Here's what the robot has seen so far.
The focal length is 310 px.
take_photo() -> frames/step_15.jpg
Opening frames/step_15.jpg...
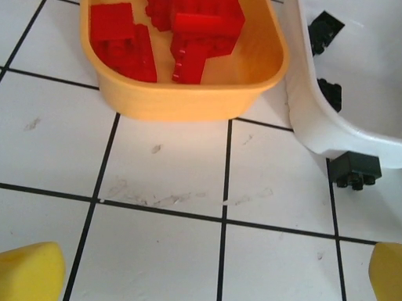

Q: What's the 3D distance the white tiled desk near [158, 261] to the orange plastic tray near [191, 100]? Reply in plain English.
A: Approximately 11.8 centimeters.
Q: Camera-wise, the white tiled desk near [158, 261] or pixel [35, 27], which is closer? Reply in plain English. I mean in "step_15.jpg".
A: That's the white tiled desk near [158, 261].
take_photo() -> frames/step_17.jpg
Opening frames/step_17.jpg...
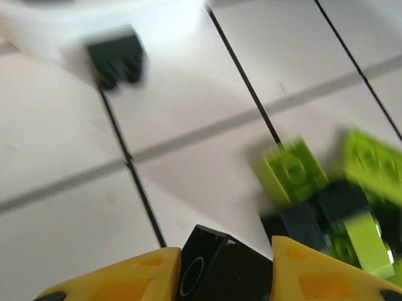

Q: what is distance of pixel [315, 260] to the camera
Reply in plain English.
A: The depth is 7.7 centimeters.
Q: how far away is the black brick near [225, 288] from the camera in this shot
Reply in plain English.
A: I'd say 7.7 centimeters.
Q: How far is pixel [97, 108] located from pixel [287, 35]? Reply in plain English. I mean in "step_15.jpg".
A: 20.8 centimeters or so.
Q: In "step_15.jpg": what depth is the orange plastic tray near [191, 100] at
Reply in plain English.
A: 23.1 centimeters or so.
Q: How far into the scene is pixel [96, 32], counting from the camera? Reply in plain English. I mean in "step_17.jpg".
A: 17.7 centimeters from the camera.
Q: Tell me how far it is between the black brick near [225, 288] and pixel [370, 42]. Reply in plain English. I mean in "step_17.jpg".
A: Around 26.7 centimeters.
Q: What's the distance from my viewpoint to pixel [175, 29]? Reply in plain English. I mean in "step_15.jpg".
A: About 26.6 centimeters.
